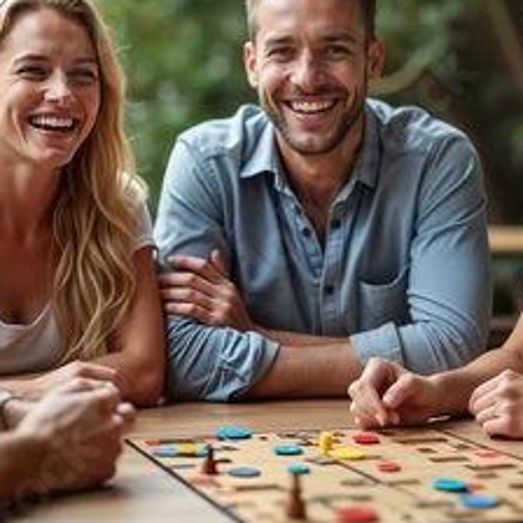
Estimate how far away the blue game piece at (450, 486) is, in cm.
199.5
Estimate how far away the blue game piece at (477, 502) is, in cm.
190.9
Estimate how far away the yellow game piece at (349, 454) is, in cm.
223.4
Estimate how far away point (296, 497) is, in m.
1.805
